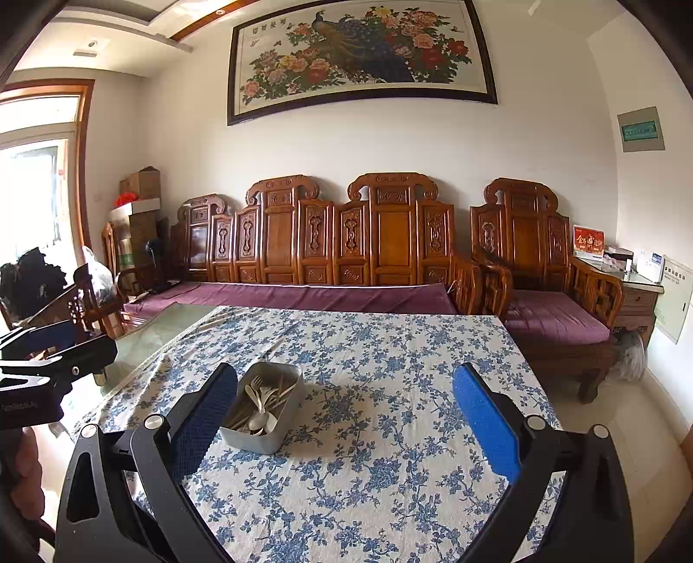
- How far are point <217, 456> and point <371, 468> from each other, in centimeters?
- ~26.9 centimeters.
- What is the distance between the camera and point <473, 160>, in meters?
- ~1.301 meters.
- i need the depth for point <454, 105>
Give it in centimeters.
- ~121.4 centimeters.
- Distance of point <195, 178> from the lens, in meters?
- ~1.721 meters.
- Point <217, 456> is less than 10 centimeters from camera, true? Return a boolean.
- False
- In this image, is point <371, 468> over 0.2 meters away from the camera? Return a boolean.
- True
